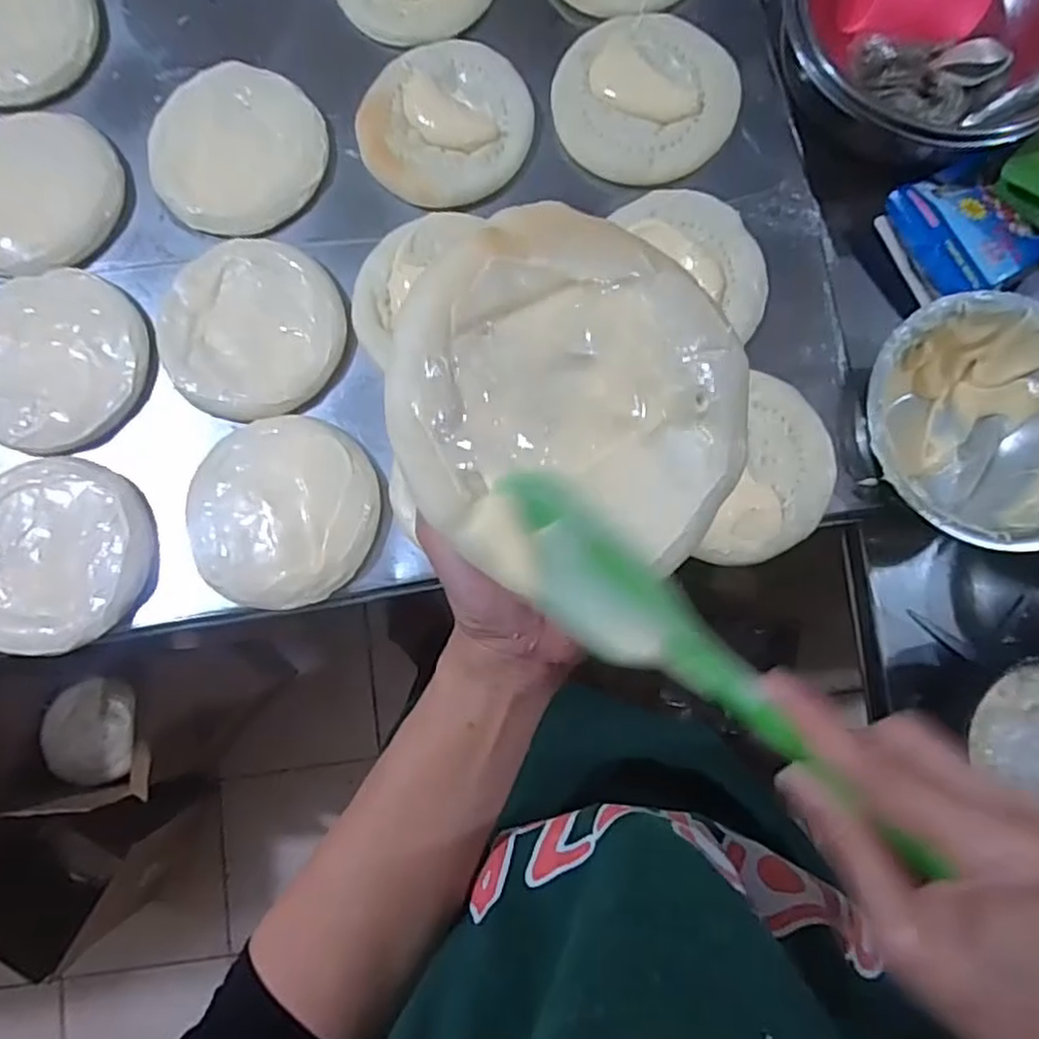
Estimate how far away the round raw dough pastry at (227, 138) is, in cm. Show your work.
Endpoints: (147, 148), (329, 148)
True size ≈ 15.3 cm
Size in the image = 329 - 147 = 182 px
Focal length ≈ 680 px
Distance from the camera = focal length × true size / size in the image = 680 × 15.3 / 182 = 57.2 cm
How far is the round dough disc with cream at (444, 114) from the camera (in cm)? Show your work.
Endpoints: (354, 124), (534, 124)
True size ≈ 15.0 cm
Size in the image = 534 - 354 = 180 px
Distance from the camera = focal length × true size / size in the image = 680 × 15.0 / 180 = 56.7 cm
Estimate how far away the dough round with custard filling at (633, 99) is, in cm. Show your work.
Endpoints: (549, 97), (741, 97)
True size ≈ 15.9 cm
Size in the image = 741 - 549 = 192 px
Distance from the camera = focal length × true size / size in the image = 680 × 15.9 / 192 = 56.3 cm
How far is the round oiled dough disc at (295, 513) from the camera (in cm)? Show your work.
Endpoints: (185, 513), (381, 513)
True size ≈ 14.7 cm
Size in the image = 381 - 185 = 196 px
Distance from the camera = focal length × true size / size in the image = 680 × 14.7 / 196 = 51.0 cm
